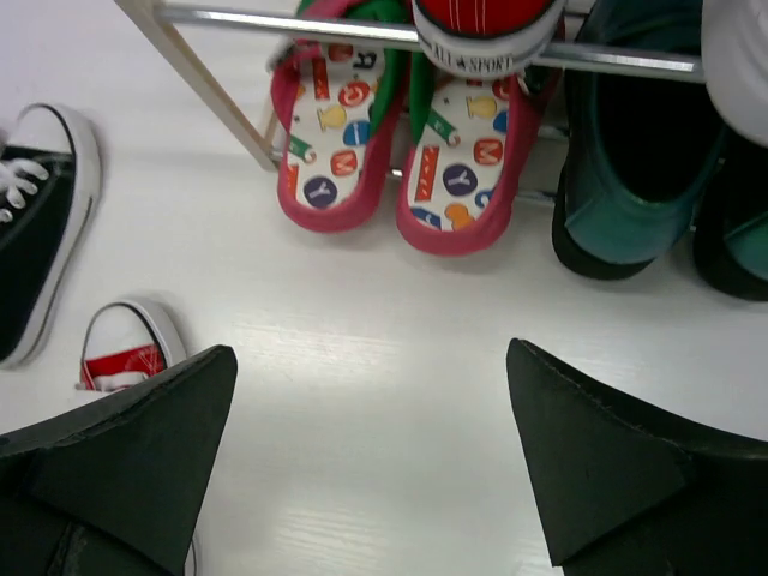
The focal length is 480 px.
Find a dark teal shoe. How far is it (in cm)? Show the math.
Pixel: (732, 222)
Opposite edges: (730, 147), (730, 294)
Size in the image = 294 − 147 = 147 px
True size ≈ 9.8 cm
Distance from the camera = focal length × true size / size in the image = 480 × 9.8 / 147 = 32.0 cm
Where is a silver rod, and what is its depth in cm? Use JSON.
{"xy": [561, 54], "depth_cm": 21.2}
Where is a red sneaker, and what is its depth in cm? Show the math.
Pixel: (475, 39)
Opposite edges: (420, 39), (550, 39)
Size in the image = 550 − 420 = 130 px
True size ≈ 5.5 cm
Distance from the camera = focal length × true size / size in the image = 480 × 5.5 / 130 = 20.3 cm
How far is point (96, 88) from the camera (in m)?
0.488
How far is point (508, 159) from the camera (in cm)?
33.3
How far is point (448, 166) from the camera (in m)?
0.339
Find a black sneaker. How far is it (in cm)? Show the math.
Pixel: (49, 159)
Opposite edges: (50, 106), (50, 318)
Size in the image = 318 − 106 = 212 px
True size ≈ 20.0 cm
Distance from the camera = focal length × true size / size in the image = 480 × 20.0 / 212 = 45.3 cm
